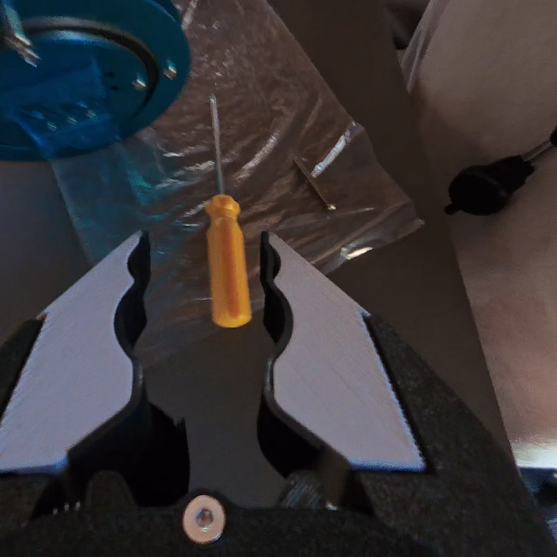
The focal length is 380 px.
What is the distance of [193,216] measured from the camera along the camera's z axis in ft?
0.678

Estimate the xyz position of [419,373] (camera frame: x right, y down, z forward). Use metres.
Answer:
(0.027, 0.019, 0.085)

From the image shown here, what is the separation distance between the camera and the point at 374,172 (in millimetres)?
237

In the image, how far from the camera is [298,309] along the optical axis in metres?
0.098

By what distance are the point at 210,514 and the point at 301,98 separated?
24.1cm

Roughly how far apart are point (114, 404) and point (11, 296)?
0.498 feet

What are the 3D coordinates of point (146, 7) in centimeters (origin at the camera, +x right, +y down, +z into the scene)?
(-4.5, -9.1, 12.1)

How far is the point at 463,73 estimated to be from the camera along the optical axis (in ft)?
0.803

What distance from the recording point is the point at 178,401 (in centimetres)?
17.8

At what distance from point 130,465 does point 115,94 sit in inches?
6.48

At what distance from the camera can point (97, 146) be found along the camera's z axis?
0.187 meters

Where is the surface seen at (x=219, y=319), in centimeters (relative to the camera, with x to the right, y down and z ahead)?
(-3.0, 1.9, 17.6)

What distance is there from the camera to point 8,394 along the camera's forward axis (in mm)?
65

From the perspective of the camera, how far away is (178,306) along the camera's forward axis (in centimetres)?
19.1

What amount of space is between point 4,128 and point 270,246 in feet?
0.400

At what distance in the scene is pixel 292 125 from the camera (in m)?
0.236
